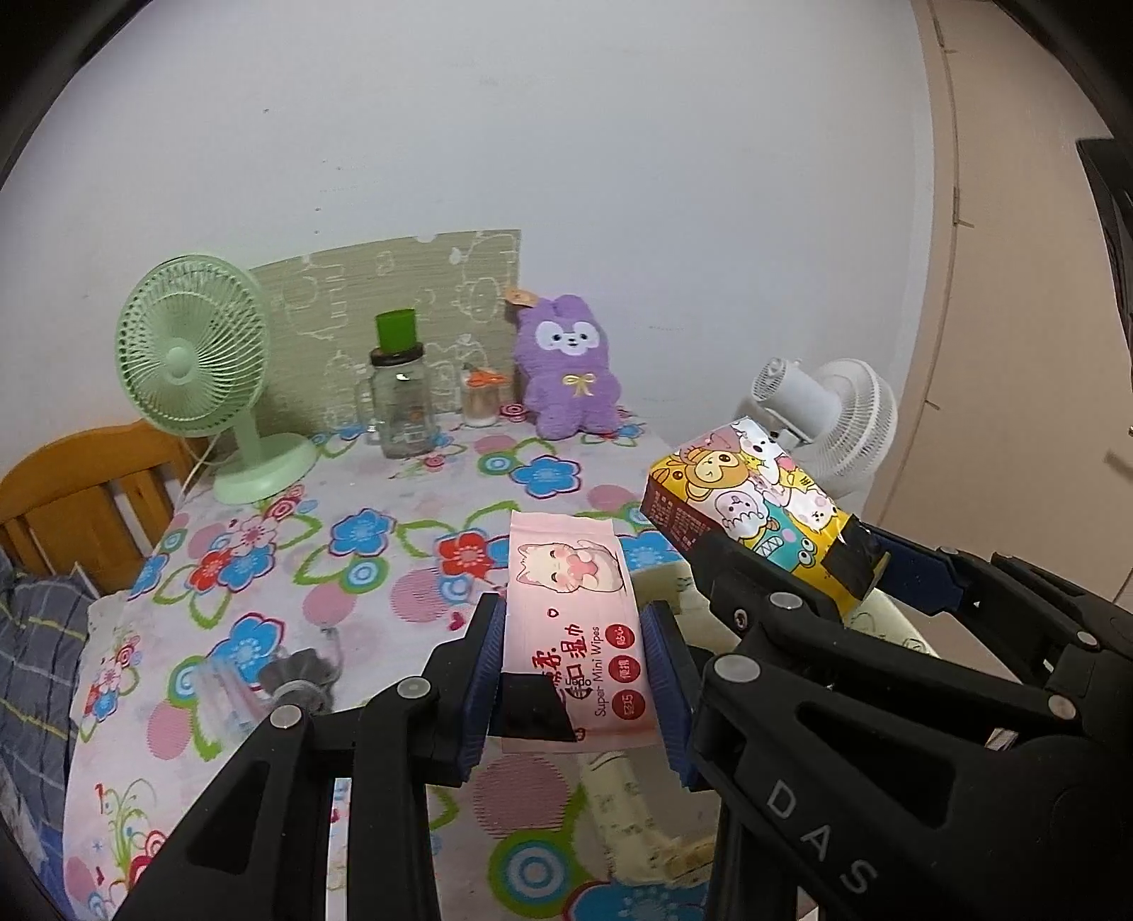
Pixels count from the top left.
I'm about to grab the purple plush seen at <572, 391>. How wide is it?
[1] 8.4 cm
[2] 11.9 cm
-> 2
Say which is nearer to the lens: the purple plush seen at <572, 391> or the cartoon-printed tissue pack seen at <733, 481>.
[1] the cartoon-printed tissue pack
[2] the purple plush
-> 1
I'd like the distance from the camera to the pink wipes pack seen at <572, 628>.
[1] 25.6 cm
[2] 55.6 cm
[3] 11.8 cm
-> 3
